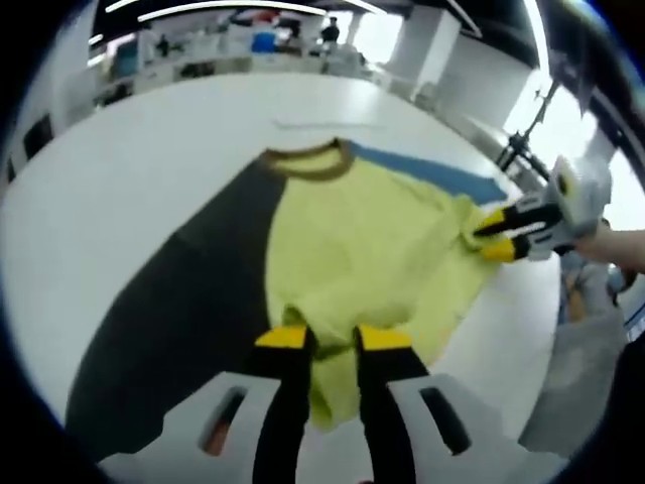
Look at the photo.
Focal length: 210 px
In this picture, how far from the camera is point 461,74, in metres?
2.915 metres
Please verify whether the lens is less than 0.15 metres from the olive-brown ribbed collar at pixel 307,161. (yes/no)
no
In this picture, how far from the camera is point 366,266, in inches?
6.6 inches
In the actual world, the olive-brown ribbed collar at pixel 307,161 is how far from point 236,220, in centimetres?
12.7 centimetres
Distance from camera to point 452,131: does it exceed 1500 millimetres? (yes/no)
no
